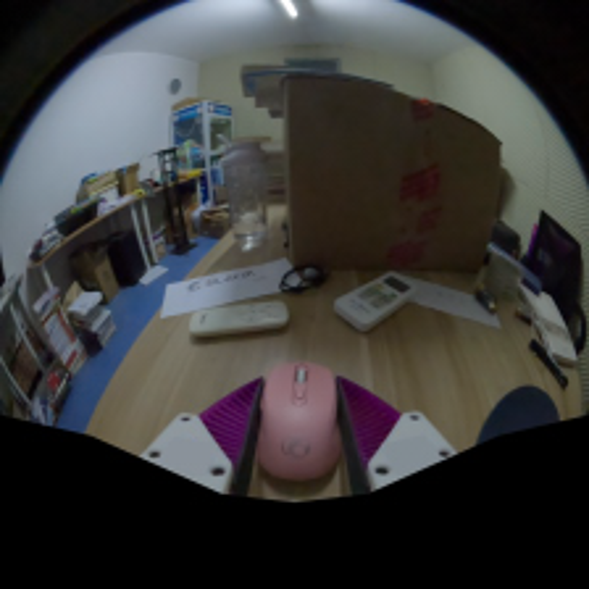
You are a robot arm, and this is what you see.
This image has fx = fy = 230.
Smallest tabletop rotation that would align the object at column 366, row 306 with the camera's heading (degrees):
58 deg
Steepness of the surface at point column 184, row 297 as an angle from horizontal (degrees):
1 deg
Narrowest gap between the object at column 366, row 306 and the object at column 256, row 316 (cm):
6 cm
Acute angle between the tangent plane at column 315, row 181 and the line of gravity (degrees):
0 deg
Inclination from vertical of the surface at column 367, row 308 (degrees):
89 deg
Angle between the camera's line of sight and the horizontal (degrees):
35 deg
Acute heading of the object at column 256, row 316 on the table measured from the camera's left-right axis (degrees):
10 deg
